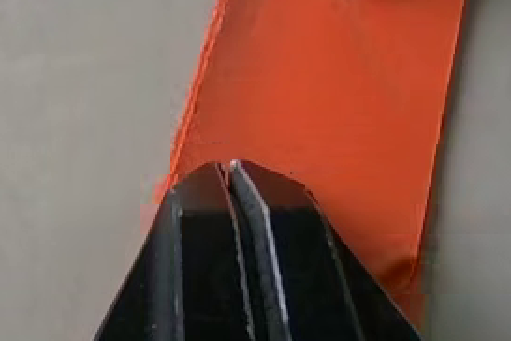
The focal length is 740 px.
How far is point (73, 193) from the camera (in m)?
0.107
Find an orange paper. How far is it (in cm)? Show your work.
Position in the image: (326, 68)
Edge pixels: (207, 38), (450, 75)
Size in pixels = √((450 − 207)² + (75 − 38)²) = 246 px
True size ≈ 3.7 cm
Depth = focal length × true size ÷ size in pixels = 740 × 3.7 ÷ 246 = 11.1 cm
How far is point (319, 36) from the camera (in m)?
0.113
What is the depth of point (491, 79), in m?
0.109
